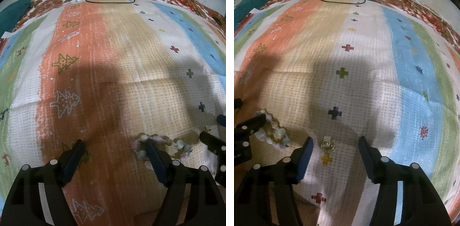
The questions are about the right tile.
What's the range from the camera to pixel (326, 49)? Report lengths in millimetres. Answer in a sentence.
Looking through the camera, pixel (326, 49) is about 150 millimetres away.

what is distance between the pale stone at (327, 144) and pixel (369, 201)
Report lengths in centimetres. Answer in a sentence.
The distance of the pale stone at (327, 144) from pixel (369, 201) is about 9.6 centimetres.

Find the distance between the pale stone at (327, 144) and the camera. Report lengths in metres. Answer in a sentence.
In camera coordinates, the pale stone at (327, 144) has a depth of 0.118 metres.

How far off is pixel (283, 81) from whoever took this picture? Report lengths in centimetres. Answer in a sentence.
Seen from the camera, pixel (283, 81) lies at a depth of 13.1 centimetres.

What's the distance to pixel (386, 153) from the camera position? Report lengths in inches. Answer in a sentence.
Along the camera's viewing axis, pixel (386, 153) is 4.7 inches out.

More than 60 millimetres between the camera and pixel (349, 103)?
yes

